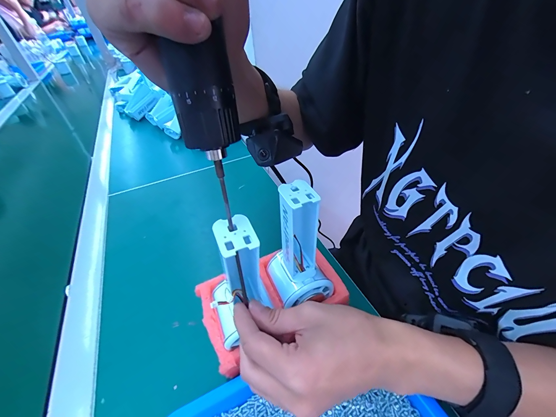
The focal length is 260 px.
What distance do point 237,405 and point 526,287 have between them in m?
0.252

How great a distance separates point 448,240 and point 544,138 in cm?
11.7

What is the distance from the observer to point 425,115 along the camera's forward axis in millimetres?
225

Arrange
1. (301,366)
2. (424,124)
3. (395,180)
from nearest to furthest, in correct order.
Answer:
(301,366) → (424,124) → (395,180)

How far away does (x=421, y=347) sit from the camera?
0.178 m

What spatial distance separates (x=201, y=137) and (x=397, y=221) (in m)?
0.239

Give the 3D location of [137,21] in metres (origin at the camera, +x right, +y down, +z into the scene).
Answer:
(-0.057, -0.076, 0.105)

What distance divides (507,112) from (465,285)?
151 mm

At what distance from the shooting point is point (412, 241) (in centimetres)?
28.8

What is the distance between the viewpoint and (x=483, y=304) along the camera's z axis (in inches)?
8.96

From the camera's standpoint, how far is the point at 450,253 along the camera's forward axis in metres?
0.250

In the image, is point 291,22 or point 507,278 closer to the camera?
point 507,278

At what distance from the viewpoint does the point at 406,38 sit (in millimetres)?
214

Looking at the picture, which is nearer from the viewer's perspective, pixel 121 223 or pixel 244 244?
pixel 244 244

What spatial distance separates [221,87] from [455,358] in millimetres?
227

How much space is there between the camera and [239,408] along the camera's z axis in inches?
9.13

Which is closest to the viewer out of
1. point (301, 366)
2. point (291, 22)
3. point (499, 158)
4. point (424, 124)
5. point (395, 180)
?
point (301, 366)

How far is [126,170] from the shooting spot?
0.558 meters

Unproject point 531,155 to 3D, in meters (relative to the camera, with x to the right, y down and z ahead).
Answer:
(0.161, -0.034, 0.165)

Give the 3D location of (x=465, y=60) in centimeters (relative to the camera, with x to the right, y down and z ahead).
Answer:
(13.2, -10.4, 18.3)

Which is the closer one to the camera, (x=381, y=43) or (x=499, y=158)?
(x=499, y=158)

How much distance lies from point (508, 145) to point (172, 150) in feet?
2.121

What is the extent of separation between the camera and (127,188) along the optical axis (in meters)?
0.511
